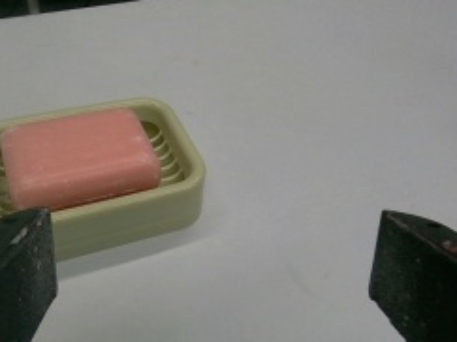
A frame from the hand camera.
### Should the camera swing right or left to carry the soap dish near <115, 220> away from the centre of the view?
right

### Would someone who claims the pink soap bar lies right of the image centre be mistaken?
yes

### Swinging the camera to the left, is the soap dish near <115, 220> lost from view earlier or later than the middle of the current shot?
later

